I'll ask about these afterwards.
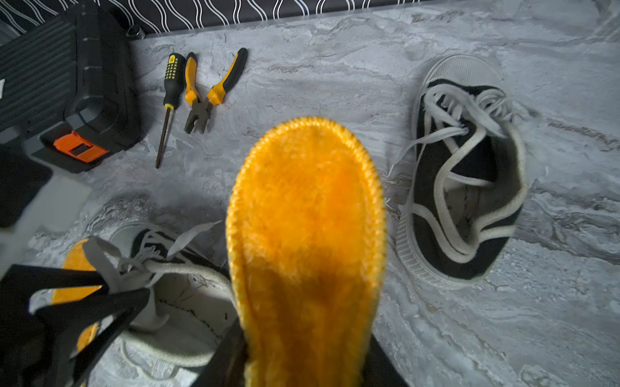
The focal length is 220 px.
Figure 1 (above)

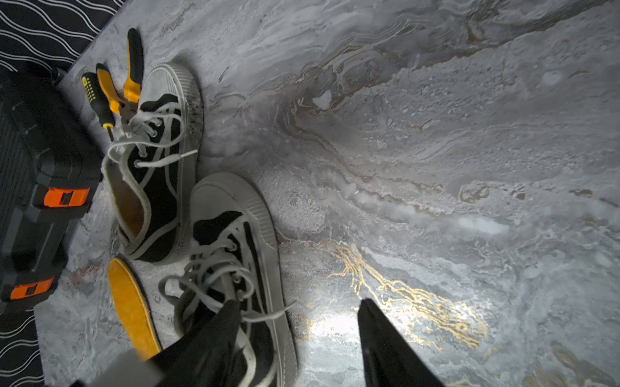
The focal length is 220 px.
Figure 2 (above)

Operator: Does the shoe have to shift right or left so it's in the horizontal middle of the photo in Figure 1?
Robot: left
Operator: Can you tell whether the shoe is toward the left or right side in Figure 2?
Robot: left
